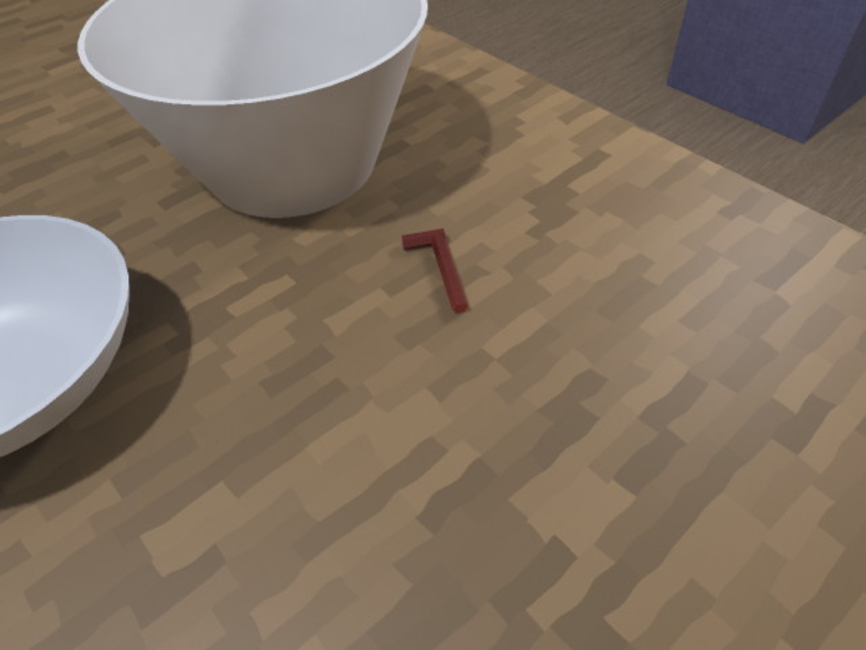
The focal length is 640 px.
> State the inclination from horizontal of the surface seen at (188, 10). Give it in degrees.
68°.
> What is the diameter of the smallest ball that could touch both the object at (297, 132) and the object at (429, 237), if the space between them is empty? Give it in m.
0.05 meters.
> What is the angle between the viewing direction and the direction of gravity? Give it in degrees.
41°.
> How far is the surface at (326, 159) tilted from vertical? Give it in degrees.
22°.
